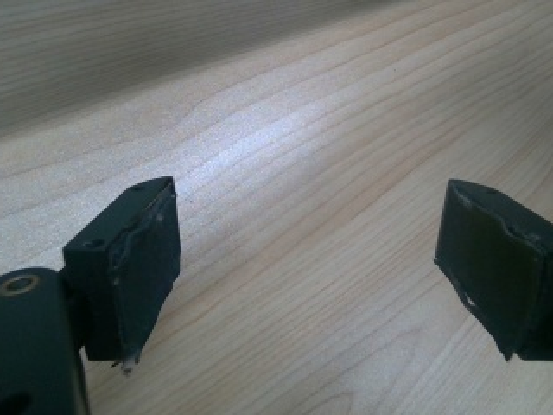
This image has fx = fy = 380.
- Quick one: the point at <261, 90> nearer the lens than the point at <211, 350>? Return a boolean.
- False
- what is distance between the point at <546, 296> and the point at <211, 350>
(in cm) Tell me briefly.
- Just about 9.8 cm.
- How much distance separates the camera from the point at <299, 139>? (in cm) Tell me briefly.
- Roughly 16.5 cm from the viewpoint.
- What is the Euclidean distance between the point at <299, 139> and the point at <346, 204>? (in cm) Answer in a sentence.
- That's roughly 3.5 cm.
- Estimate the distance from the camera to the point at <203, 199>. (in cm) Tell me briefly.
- Close to 14.3 cm.
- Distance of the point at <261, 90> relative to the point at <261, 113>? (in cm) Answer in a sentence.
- They're about 1.2 cm apart.
